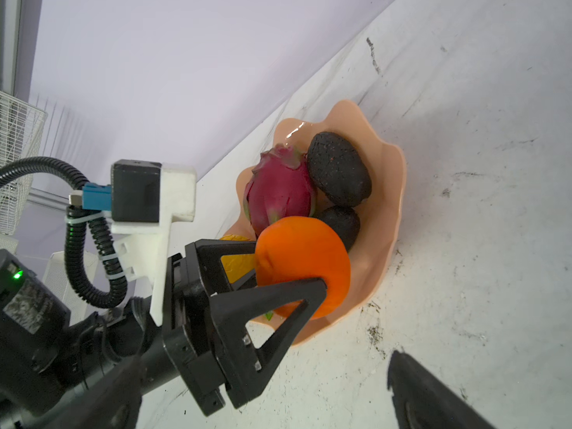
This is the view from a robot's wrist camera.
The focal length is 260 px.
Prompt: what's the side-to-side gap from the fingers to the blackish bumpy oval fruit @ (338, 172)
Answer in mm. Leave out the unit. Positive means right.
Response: +73

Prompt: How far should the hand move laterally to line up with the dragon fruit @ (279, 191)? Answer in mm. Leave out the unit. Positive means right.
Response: +16

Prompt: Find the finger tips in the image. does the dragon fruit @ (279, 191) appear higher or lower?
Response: higher

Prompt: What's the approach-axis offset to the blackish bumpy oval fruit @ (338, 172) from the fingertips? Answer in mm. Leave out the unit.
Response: 191

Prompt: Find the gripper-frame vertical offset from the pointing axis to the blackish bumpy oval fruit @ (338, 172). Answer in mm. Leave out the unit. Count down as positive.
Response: -14

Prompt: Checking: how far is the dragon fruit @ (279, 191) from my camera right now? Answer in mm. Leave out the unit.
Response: 291

